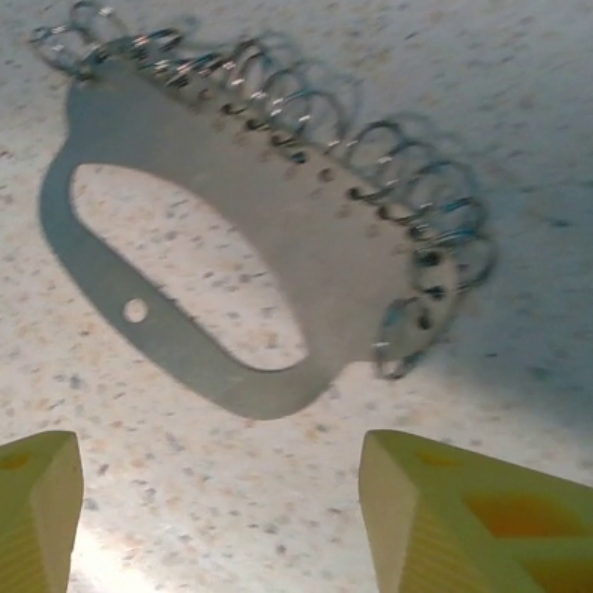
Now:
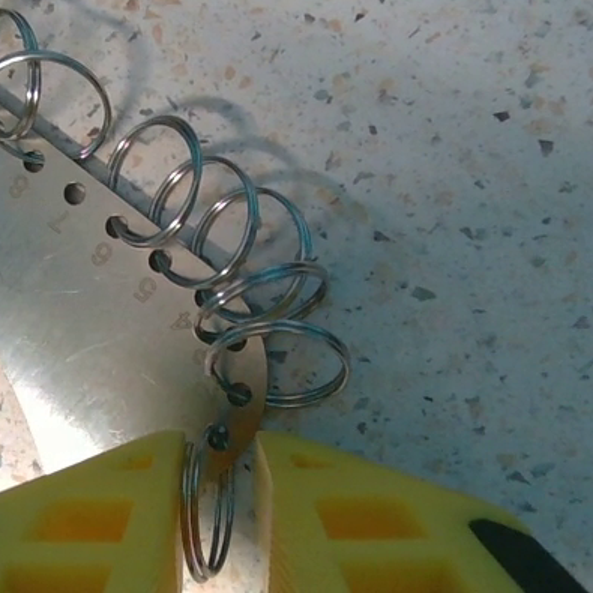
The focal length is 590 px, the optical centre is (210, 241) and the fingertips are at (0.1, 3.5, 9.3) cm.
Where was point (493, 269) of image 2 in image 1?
out of view
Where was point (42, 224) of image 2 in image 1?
[305, 195]
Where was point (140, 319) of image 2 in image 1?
[368, 250]
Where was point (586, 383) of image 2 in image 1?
out of view
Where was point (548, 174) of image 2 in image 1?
out of view
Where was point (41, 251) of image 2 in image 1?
[304, 212]
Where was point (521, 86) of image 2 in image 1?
out of view
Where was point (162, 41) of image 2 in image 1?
[378, 83]
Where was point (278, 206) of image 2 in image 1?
[457, 173]
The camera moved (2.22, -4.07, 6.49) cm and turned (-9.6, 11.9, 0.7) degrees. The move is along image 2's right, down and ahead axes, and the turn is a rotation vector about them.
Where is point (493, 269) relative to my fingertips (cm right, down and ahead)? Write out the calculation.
Same point in image 1: out of view, so can't triangulate
Depth by eye ≈ 9.6 cm
Right of the camera = (x − centre x) × depth ÷ focal length = (493 − 210) × 9.6 ÷ 590 = 4.6 cm
Down from the camera = (y − centre y) × depth ÷ focal length = (269 − 241) × 9.6 ÷ 590 = 0.5 cm
Offset = (right, down, depth) − fingertips = (4.6, 0.5, 9.6) − (0.1, 3.5, 9.3) = (4.5, -3.0, 0.3) cm
Would closing now pinch that exact spot? no
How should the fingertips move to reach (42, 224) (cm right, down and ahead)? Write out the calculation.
Same point in image 1: (305, 195)
Lens distortion: small
Without the rotation = (305, 195) rotated by (9.6, -11.9, -0.7) degrees = (181, 94)
Disparity in x = 181 − 42 = 139 px
Pixels from centre = 181 − 210 = -29 px
Depth = (focal length × move right − pixels from centre × move ahead) ÷ disparity = (590 × 2.22 − (-29) × 6.49) ÷ 139 = (1309.8 − (-188.21)) ÷ 139 = 1498.01 ÷ 139 = 10.8 cm
Right of the camera = (x − centre x) × depth ÷ focal length = (42 − 210) × 10.8 ÷ 590 = -3.1 cm
Down from the camera = (y − centre y) × depth ÷ focal length = (224 − 241) × 10.8 ÷ 590 = -0.3 cm
Offset = (right, down, depth) − fingertips = (-3.1, -0.3, 10.8) − (0.1, 3.5, 9.3) = (-3.2, -3.8, 1.5) cm
Would closing now pinch that exact spot? no
